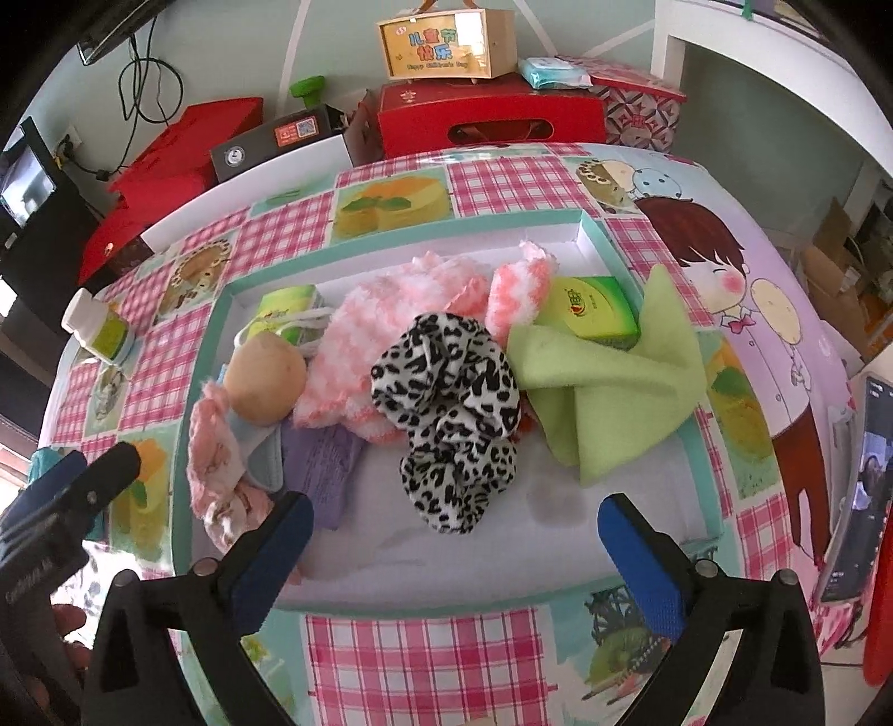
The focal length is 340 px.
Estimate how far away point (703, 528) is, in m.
0.127
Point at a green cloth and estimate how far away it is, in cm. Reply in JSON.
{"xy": [608, 391], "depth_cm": 12.9}
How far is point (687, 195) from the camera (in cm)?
24.9
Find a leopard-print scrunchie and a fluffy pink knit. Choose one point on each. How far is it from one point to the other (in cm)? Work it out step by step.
Leopard-print scrunchie: pixel (452, 413), depth: about 14.3 cm
Fluffy pink knit: pixel (379, 334), depth: about 18.3 cm
Gap in the image plane: about 5.7 cm
Depth gap = 18.3 - 14.3 = 4.0 cm
Total distance = sqrt(gap in the image plane^2 + depth gap^2) = sqrt(5.7^2 + 4.0^2) = 7.0 cm
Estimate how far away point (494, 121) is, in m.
0.365
